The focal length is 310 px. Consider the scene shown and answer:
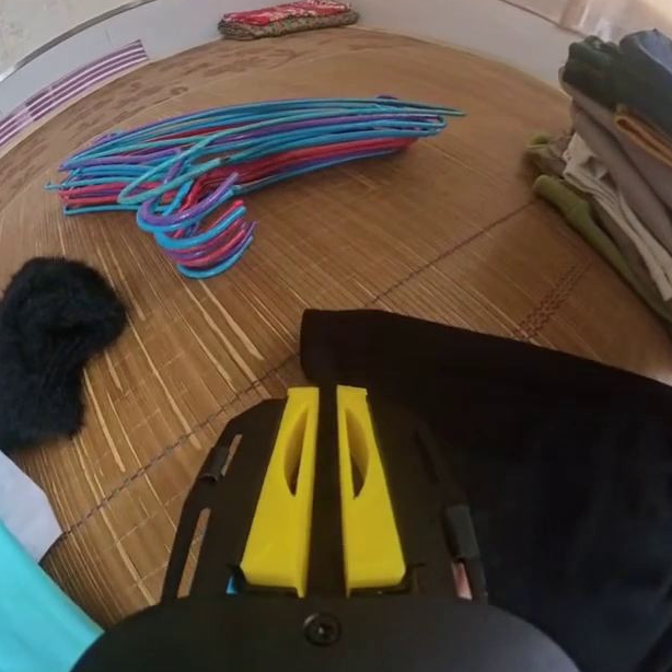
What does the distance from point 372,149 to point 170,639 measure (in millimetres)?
437

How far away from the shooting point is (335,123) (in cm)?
28.1

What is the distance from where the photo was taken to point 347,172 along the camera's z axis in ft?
1.164

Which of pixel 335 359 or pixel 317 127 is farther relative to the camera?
pixel 317 127

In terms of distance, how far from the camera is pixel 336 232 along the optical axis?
29.3cm

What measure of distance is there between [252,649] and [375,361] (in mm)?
189

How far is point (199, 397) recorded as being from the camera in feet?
0.676

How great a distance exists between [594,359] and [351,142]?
34.0 centimetres

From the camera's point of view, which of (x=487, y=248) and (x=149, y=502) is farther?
(x=487, y=248)

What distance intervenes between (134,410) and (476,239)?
0.348m

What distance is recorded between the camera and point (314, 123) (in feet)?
0.893

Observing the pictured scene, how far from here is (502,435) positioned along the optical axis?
18.3 cm

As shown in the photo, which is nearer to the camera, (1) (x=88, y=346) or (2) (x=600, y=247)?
(1) (x=88, y=346)

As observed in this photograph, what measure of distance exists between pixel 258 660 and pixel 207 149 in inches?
12.38

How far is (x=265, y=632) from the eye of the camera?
3.7cm

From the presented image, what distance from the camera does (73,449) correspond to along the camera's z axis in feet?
0.597

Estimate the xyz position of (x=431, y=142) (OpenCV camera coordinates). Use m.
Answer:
(0.141, -0.297, 0.414)

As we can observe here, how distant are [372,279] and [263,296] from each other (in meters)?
0.092

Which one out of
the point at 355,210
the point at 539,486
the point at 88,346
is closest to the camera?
the point at 539,486

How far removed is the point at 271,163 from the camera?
30.6 cm

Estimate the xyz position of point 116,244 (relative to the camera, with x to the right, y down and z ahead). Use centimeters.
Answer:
(-25.0, -11.4, 30.0)

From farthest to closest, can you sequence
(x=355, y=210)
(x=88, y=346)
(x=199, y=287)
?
(x=355, y=210) > (x=199, y=287) > (x=88, y=346)

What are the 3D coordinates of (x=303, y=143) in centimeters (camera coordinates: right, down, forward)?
(-3.3, -20.1, 29.2)
